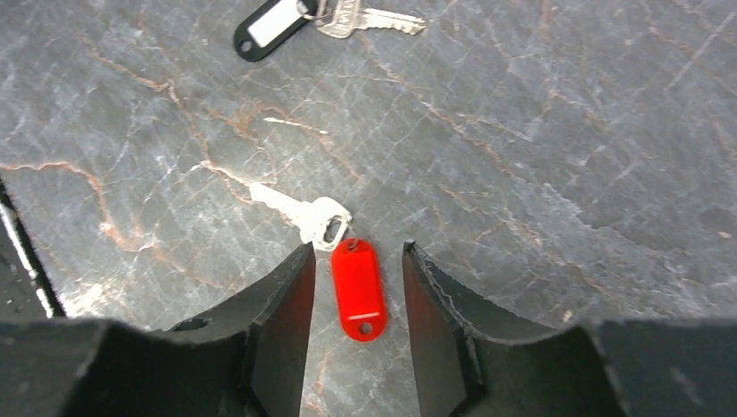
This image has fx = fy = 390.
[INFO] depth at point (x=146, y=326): 19.7 cm
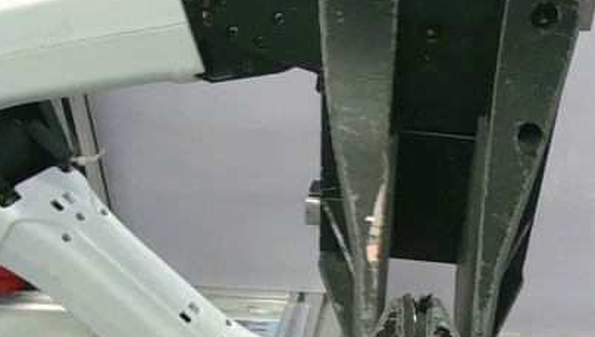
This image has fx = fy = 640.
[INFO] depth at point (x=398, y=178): 21.0 cm
